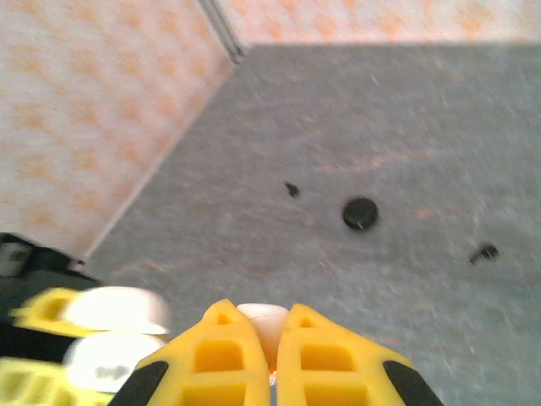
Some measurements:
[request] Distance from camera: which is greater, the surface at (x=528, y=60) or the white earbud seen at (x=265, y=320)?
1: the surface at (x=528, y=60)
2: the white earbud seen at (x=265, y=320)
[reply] 1
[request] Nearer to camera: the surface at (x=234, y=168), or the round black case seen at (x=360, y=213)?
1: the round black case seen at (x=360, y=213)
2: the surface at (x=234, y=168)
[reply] 1
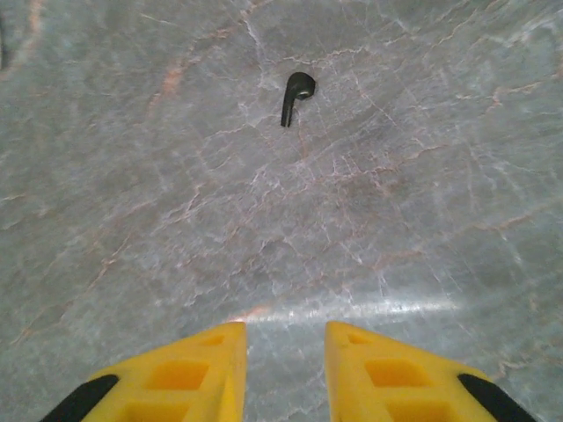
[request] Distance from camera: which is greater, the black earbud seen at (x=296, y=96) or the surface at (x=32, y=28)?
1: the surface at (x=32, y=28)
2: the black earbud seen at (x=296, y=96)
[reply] 1
